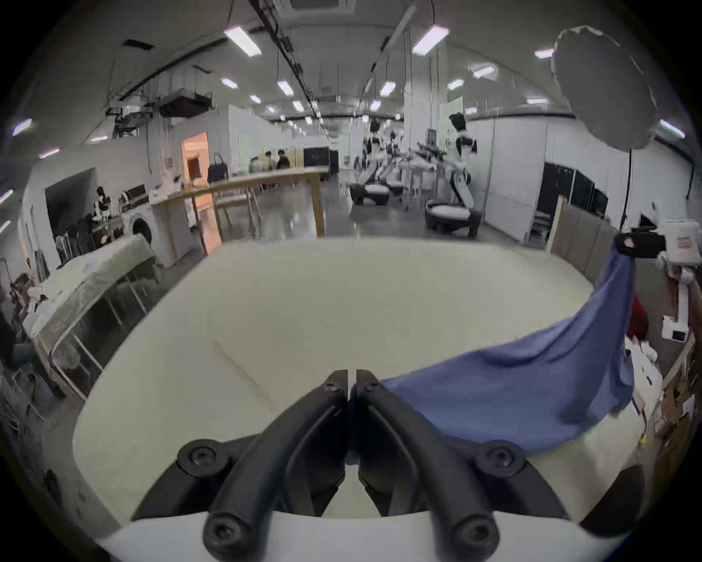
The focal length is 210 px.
Roughly how far is the point at <429, 320> from the point at <498, 164> in the actual scene?
A) 2.28m B) 3.31m

B)

distance from camera to the point at <429, 320>?
A) 0.37m B) 0.25m C) 0.81m D) 0.55m

D)

Quick one: depth of the point at <487, 175>?
A) 2.61m B) 5.68m

A)

